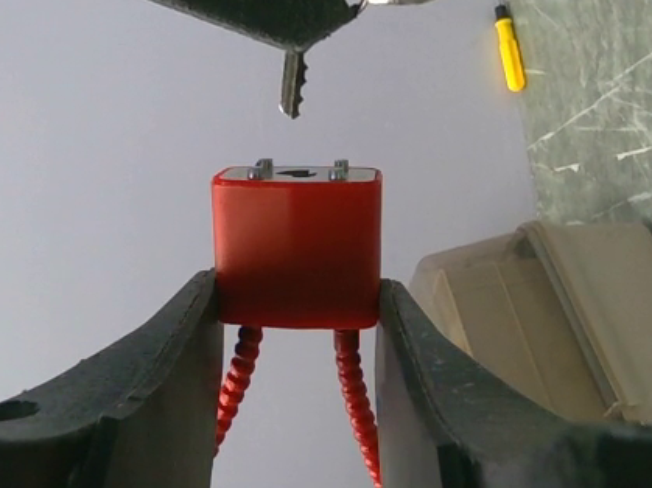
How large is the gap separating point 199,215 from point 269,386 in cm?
19.2

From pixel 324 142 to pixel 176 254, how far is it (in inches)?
7.71

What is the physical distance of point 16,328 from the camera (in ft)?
2.092

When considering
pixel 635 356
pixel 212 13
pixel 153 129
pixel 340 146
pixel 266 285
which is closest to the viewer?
pixel 212 13

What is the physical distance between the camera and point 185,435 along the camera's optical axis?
0.099 meters

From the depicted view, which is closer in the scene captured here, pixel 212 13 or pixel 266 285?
pixel 212 13

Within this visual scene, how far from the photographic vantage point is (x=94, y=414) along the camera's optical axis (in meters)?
0.076

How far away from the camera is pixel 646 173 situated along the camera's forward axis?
0.569m

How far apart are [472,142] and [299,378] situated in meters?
0.325

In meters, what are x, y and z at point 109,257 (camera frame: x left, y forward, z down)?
(0.212, 0.661, 0.012)

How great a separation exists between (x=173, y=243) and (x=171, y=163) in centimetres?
8.1

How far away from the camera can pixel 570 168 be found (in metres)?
0.686

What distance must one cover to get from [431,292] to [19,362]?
1.288 feet

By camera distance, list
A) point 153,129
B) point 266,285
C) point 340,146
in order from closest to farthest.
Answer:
1. point 266,285
2. point 153,129
3. point 340,146

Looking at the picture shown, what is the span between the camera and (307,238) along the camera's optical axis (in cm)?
13.0

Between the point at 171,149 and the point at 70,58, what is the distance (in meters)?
0.130

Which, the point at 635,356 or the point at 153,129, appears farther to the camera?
the point at 153,129

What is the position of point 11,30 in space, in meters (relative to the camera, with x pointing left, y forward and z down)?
(0.299, 0.631, -0.204)

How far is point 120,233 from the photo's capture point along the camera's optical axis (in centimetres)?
66.4

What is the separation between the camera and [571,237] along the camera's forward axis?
1.781ft

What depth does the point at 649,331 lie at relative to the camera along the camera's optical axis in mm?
505

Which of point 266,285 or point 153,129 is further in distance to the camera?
point 153,129

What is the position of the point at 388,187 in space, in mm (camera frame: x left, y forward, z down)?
(-68, 738, -63)
